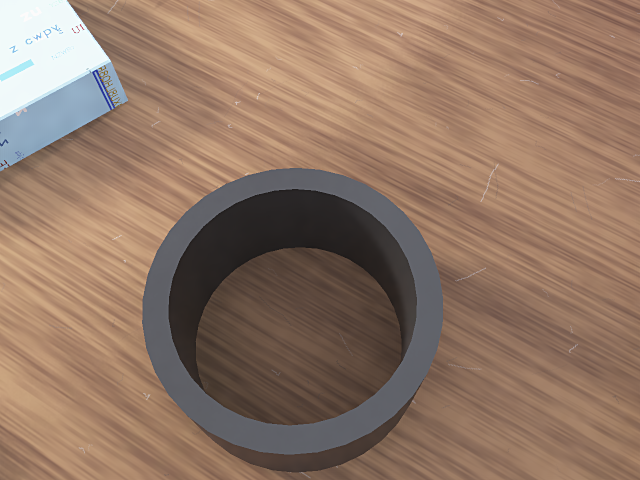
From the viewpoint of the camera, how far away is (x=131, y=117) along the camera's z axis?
29.9 cm

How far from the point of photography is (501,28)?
1.037 feet

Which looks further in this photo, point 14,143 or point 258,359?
point 14,143

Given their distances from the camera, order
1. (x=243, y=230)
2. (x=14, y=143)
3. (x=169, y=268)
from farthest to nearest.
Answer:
(x=14, y=143) → (x=243, y=230) → (x=169, y=268)

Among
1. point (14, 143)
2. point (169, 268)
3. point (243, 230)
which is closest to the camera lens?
point (169, 268)

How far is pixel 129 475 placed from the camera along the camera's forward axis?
239 millimetres

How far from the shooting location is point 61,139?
0.966 ft

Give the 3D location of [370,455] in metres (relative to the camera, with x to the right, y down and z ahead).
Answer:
(0.017, 0.074, 0.241)

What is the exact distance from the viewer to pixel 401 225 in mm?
223

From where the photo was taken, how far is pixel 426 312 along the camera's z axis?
21.1 cm

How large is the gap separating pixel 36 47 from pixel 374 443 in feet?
0.660

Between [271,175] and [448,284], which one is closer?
[271,175]

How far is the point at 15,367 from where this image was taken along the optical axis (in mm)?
255

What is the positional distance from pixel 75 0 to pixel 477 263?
0.721 ft

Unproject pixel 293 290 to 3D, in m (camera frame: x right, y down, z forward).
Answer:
(-0.010, 0.019, 0.266)

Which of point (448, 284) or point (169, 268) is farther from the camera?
point (448, 284)

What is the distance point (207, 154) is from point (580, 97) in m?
0.161

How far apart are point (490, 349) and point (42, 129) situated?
0.645 feet

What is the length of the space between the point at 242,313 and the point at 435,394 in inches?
3.02

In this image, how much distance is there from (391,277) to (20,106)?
156 millimetres

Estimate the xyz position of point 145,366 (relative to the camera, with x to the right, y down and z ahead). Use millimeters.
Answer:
(-64, 46, 254)

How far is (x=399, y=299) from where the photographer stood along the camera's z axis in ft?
0.812

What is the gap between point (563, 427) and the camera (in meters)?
0.244
